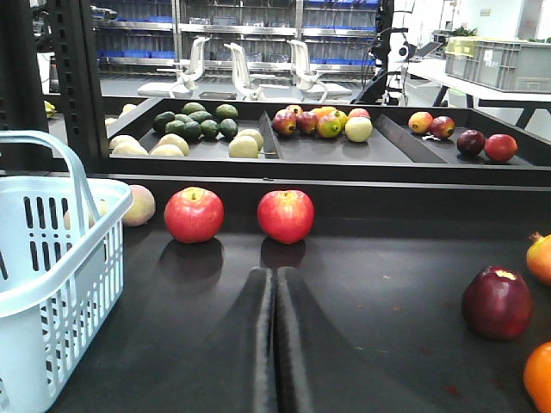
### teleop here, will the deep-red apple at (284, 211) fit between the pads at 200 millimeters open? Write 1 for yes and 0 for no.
1

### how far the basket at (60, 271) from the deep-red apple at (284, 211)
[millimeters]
389

